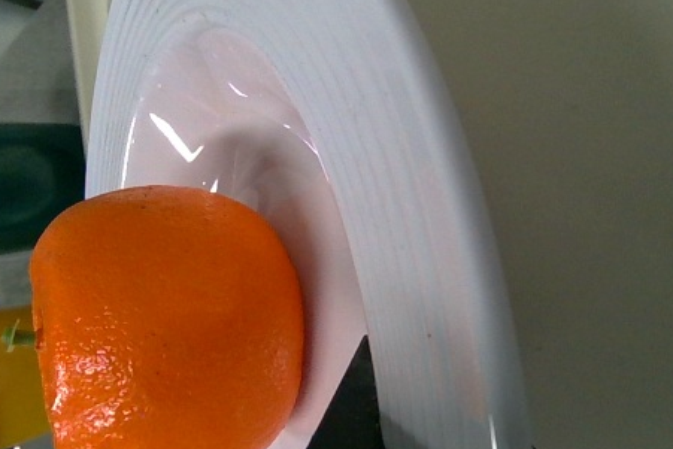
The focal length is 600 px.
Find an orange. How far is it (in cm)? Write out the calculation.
Pixel: (163, 336)
Edges: (38, 351), (301, 325)
Apparent span = sqrt((301 - 38)**2 + (351 - 325)**2) = 264 px
Actual span ~ 5.8 cm
Depth = focal length * actual span / apparent span = 600 * 5.8 / 264 = 13.2 cm
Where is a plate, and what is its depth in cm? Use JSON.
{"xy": [351, 149], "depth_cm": 7.6}
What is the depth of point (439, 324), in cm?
6.3
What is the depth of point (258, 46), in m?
0.11
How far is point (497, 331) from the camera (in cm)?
5.7
